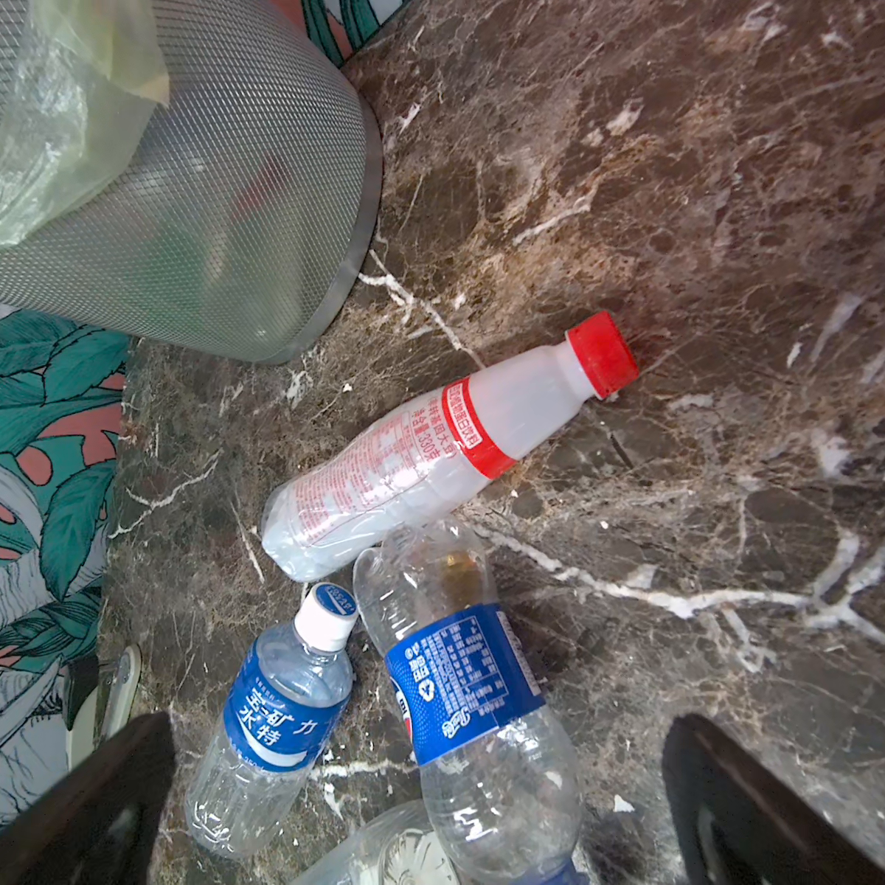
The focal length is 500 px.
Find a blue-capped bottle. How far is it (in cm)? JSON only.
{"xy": [290, 689], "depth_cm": 26.1}
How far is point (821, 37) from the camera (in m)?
0.184
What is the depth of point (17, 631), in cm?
59.9
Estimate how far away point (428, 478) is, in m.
0.224
